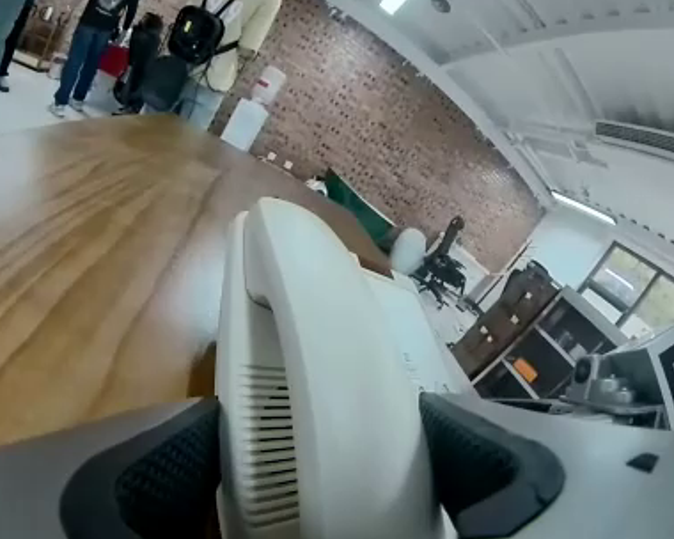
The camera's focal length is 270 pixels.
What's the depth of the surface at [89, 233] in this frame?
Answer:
Approximately 0.14 metres.
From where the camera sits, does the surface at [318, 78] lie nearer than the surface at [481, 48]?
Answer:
No.
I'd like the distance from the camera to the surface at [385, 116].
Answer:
Approximately 3.12 metres.
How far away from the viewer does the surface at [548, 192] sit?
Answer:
Approximately 3.84 metres.
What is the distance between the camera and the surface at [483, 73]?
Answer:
Approximately 2.50 metres.
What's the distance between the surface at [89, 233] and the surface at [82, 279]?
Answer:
Approximately 0.05 metres.
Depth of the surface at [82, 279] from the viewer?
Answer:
Approximately 0.12 metres.
